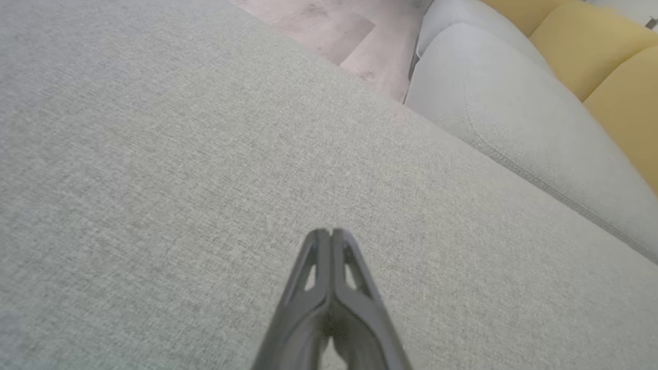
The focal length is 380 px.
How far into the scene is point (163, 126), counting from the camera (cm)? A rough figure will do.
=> about 20cm
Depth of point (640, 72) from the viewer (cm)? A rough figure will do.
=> about 126cm
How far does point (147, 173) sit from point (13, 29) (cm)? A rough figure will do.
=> about 13cm
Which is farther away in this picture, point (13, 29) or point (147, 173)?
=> point (13, 29)
